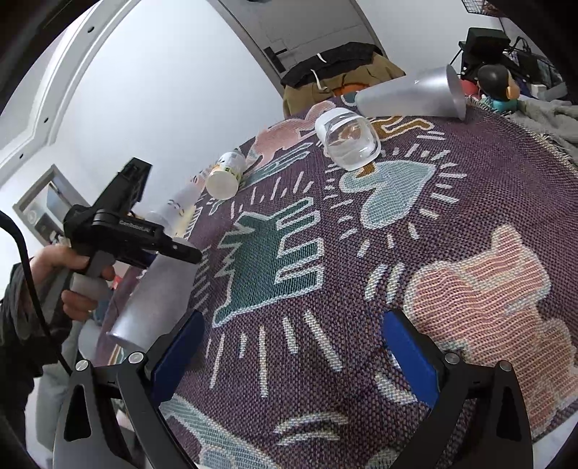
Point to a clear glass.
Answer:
(349, 139)

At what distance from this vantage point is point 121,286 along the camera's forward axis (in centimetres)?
38.1

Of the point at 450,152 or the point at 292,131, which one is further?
the point at 292,131

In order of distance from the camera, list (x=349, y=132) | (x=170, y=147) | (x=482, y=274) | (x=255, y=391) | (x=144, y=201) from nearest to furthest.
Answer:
(x=482, y=274) < (x=255, y=391) < (x=349, y=132) < (x=170, y=147) < (x=144, y=201)

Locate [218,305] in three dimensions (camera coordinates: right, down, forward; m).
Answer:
(-0.080, 0.062, 0.225)

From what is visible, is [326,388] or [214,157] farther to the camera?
[214,157]

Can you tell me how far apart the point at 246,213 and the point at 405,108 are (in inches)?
11.84

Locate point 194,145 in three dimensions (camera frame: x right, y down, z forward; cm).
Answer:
(-84.8, -88.8, 163.8)

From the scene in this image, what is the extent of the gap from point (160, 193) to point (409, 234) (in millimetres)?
2402

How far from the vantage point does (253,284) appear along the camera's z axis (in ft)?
0.714

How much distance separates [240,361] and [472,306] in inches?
6.99

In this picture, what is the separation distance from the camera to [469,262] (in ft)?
0.378

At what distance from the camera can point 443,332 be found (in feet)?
0.338

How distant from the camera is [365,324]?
136 millimetres

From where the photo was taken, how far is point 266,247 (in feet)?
0.804

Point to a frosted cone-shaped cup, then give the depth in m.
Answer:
[415,94], 0.223 m

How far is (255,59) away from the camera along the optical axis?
1152mm

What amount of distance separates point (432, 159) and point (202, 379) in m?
0.326

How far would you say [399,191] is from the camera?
19.3 centimetres
